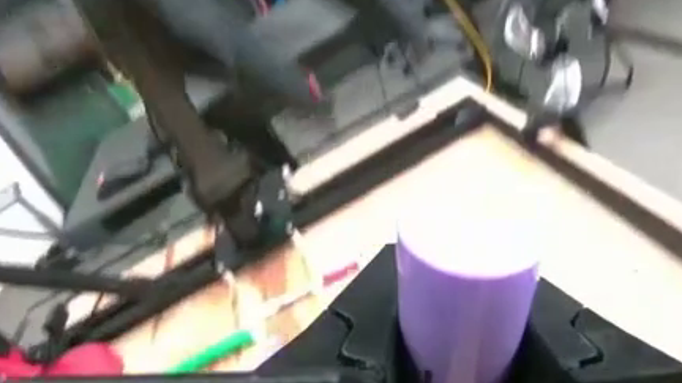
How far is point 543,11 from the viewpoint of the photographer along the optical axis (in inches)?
79.08

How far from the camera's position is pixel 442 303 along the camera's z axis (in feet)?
0.208

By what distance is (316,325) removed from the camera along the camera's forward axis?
7.0 centimetres

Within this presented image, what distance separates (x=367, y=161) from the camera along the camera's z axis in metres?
0.773

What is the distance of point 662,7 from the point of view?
256.6 cm

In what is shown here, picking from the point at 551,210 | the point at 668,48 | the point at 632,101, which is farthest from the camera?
the point at 668,48

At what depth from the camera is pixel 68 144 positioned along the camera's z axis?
2.709 m

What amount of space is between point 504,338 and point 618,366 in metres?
0.014

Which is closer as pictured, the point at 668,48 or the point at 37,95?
the point at 37,95

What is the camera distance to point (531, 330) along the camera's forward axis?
6.7cm

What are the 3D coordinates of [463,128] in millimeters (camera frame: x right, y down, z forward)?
(179, -92, 726)

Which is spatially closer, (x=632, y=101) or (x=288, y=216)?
(x=288, y=216)

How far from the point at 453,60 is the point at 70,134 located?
2.280 m

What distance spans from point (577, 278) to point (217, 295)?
1.526 ft

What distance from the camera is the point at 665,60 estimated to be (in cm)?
217.1

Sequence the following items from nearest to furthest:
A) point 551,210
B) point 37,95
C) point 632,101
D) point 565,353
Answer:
point 565,353, point 37,95, point 551,210, point 632,101

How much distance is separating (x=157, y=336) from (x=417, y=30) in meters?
0.638

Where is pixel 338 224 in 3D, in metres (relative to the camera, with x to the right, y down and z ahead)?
(-0.001, 0.045, 0.704)

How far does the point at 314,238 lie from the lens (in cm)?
70.3

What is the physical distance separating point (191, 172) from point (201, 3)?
49.5 cm

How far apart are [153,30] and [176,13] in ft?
0.036

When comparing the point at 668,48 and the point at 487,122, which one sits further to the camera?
the point at 668,48

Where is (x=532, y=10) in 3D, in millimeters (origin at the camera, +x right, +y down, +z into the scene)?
(795, -752, 2013)
